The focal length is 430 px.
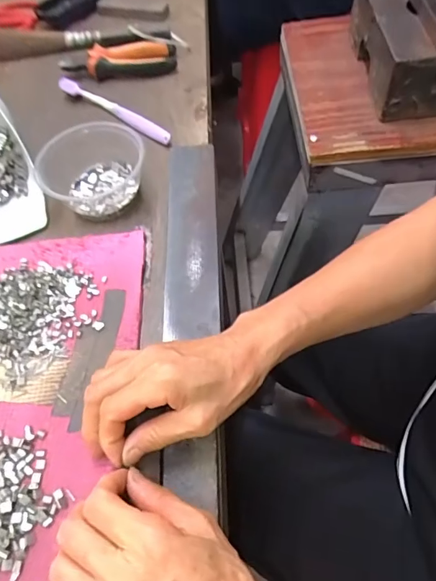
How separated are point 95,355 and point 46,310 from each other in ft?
0.211

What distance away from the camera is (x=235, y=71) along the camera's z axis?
5.201ft

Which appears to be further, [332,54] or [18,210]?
[332,54]

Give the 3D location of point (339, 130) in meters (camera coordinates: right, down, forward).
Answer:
(0.152, -0.201, 0.541)

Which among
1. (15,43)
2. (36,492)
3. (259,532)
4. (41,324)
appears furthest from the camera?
(15,43)

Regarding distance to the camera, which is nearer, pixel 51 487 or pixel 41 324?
pixel 51 487

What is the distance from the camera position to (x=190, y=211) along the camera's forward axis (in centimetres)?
43.8

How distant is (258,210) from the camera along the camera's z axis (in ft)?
3.395

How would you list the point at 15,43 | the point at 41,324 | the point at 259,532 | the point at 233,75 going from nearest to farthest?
the point at 41,324
the point at 259,532
the point at 15,43
the point at 233,75

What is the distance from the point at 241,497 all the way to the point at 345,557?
0.359 ft

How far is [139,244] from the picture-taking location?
0.417 m

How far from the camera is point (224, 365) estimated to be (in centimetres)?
29.1

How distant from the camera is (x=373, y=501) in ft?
1.377

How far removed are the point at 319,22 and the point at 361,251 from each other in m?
0.495

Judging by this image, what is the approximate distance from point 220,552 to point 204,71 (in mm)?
541

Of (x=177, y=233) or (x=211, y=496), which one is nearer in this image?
(x=211, y=496)

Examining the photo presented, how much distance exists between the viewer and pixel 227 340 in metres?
0.307

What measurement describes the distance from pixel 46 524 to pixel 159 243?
0.821 feet

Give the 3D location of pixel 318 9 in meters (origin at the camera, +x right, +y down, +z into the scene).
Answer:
(0.263, -0.732, 1.129)

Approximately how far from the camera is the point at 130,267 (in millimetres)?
401

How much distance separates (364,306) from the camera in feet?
1.127

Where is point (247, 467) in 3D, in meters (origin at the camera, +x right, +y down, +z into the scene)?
(0.030, 0.181, 0.444)

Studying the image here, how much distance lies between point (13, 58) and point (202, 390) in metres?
0.599
